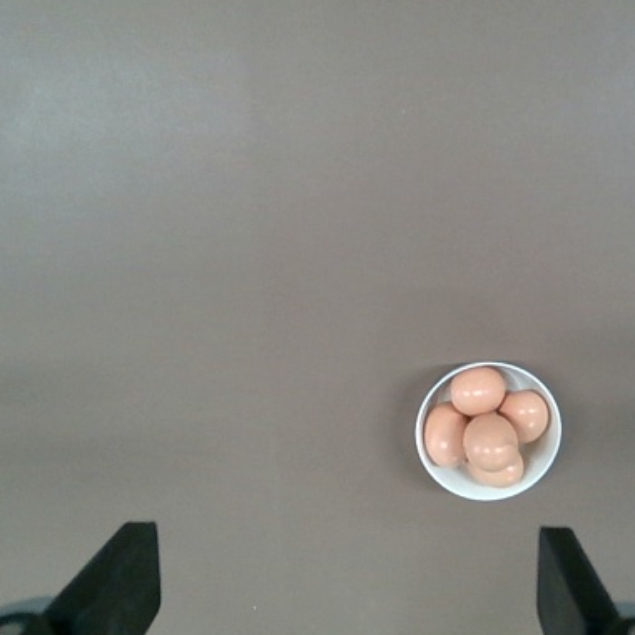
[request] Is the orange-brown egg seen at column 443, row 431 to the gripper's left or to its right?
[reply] Right
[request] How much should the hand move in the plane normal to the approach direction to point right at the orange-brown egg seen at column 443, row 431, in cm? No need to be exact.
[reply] 5 cm right; 8 cm down
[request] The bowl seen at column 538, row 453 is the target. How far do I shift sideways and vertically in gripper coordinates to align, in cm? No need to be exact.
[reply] 13 cm right; 11 cm down
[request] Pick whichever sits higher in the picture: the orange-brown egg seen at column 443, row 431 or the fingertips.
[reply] The orange-brown egg seen at column 443, row 431
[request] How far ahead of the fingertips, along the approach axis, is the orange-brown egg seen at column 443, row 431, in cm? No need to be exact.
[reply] Approximately 35 cm
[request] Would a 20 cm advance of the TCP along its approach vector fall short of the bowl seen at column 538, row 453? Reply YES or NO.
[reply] YES
